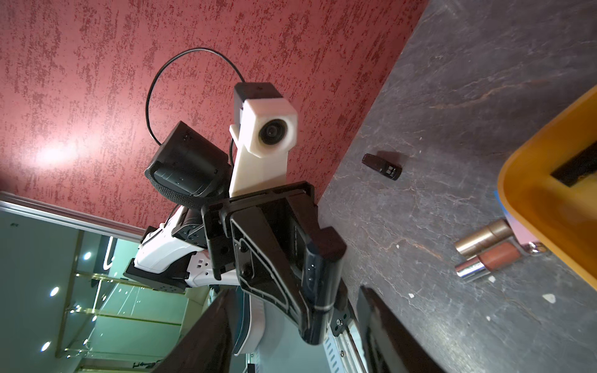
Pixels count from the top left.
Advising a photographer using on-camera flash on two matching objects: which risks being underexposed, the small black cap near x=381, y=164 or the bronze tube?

the small black cap

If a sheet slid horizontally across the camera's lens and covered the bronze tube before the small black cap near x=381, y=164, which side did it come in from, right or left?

right

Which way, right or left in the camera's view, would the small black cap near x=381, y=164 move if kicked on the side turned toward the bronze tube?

left

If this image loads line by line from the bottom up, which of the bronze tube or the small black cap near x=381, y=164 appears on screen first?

the bronze tube

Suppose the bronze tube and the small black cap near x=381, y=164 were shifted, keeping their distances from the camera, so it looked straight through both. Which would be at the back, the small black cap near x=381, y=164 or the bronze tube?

the small black cap

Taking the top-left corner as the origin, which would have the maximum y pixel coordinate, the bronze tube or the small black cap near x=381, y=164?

the bronze tube

